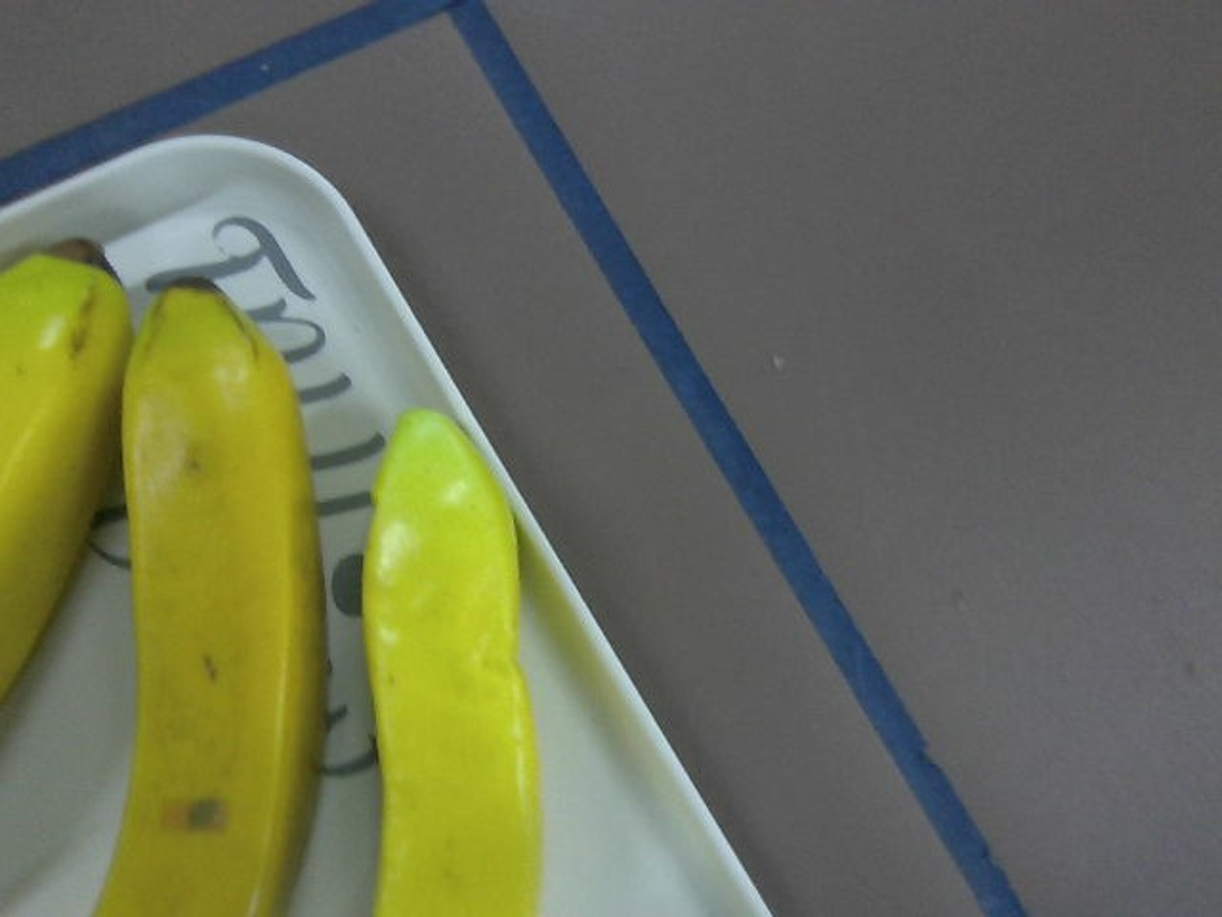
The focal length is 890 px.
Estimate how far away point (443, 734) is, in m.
0.175
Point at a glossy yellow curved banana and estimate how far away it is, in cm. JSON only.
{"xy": [451, 702], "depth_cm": 17.6}
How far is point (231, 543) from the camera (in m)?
0.167
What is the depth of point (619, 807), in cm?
20.8
